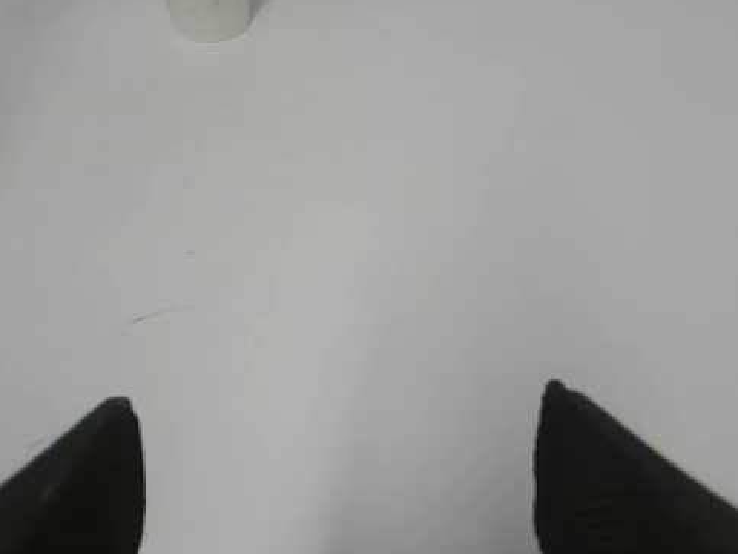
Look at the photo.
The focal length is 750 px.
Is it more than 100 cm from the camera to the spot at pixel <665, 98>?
no

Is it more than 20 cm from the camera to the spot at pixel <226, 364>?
yes

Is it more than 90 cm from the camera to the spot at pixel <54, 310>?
no

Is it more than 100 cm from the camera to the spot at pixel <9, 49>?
no

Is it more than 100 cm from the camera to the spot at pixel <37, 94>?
no

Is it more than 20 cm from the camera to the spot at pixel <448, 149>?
yes

